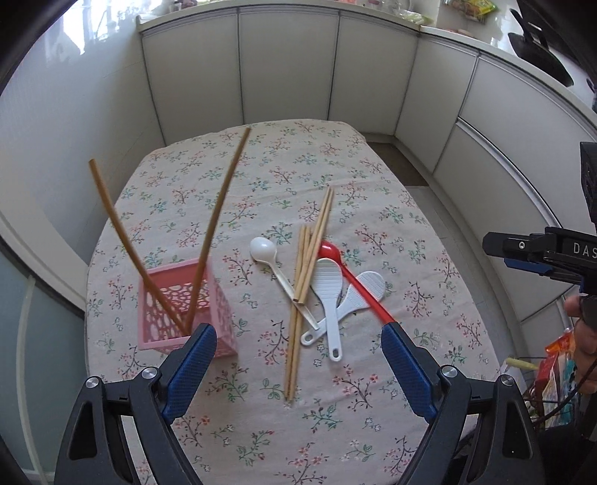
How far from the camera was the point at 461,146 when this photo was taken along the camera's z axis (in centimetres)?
64.6

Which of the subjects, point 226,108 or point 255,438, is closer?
point 255,438

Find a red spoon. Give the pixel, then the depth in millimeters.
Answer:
(363, 291), 293 millimeters

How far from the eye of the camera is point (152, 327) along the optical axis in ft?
0.568

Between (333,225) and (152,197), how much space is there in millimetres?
357

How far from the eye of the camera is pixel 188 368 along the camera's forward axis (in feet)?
0.253

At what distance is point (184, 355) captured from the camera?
80 millimetres

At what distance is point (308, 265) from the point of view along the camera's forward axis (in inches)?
11.78

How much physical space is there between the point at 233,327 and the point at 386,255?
0.784ft

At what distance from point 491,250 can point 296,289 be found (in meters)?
0.215

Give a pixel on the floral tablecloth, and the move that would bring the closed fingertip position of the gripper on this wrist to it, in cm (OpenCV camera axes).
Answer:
(261, 175), offset (-7.5, -20.4, 29.1)

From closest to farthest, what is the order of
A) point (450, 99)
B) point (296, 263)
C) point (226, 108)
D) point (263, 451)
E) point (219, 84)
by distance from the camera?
point (263, 451) → point (296, 263) → point (450, 99) → point (219, 84) → point (226, 108)

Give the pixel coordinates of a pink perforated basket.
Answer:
[179,309]

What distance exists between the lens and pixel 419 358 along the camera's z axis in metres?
0.077

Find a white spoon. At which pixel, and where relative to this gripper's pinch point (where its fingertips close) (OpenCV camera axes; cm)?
[269,257], offset (-4.0, -4.1, 17.3)

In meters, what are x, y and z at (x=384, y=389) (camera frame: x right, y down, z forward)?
(0.099, 0.150, 0.229)

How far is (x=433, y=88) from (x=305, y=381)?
114.1 cm

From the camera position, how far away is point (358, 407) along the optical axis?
0.218m

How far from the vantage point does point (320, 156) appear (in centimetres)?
46.6

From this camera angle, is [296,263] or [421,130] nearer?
[296,263]

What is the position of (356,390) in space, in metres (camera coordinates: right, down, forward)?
(0.065, 0.147, 0.229)
